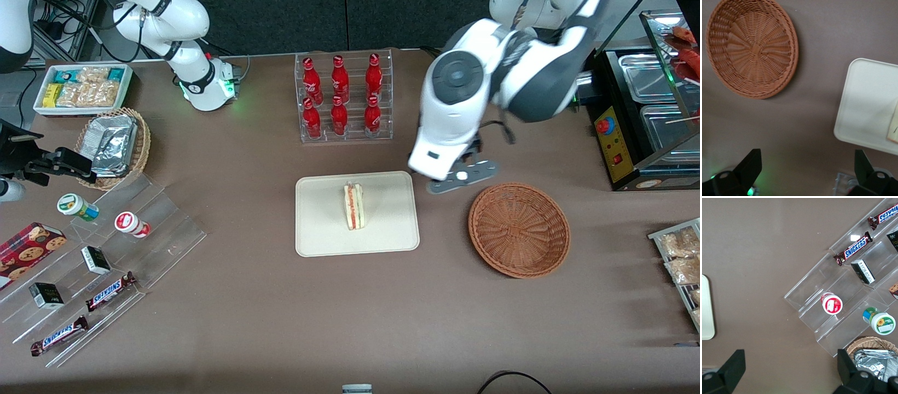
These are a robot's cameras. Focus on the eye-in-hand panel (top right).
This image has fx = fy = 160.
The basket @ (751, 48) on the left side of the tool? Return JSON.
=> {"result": true}
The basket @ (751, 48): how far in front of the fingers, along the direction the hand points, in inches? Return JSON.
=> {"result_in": 14.3}
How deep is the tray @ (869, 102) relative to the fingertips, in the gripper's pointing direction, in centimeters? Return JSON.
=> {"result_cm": 32.1}
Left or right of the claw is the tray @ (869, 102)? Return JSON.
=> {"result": "right"}
